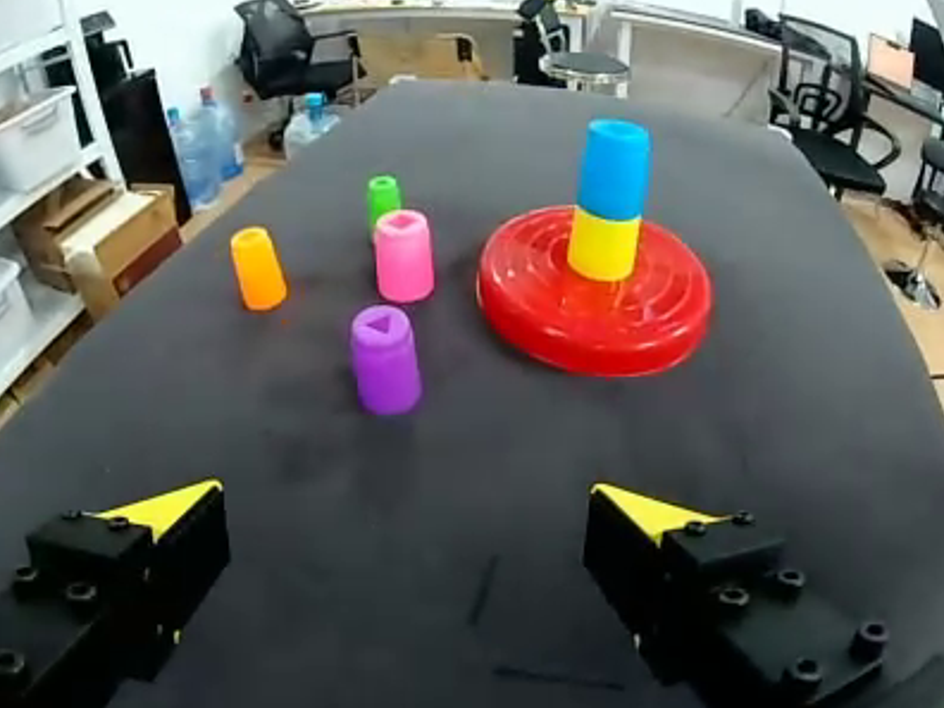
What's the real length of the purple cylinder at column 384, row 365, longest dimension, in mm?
~63 millimetres
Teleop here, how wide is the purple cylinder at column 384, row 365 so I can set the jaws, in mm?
~33 millimetres
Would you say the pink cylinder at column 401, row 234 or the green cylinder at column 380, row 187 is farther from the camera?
The green cylinder
